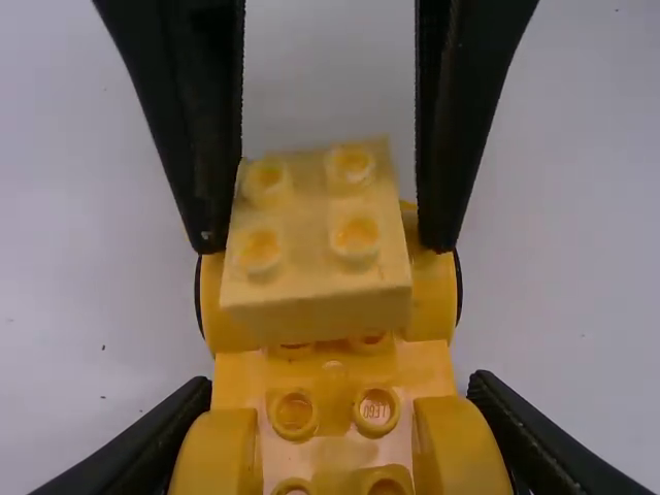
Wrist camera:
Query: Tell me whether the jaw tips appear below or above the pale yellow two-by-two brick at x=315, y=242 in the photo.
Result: below
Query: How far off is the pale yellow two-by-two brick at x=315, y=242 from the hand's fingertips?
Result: 43 millimetres
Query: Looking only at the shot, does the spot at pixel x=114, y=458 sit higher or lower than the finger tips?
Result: lower
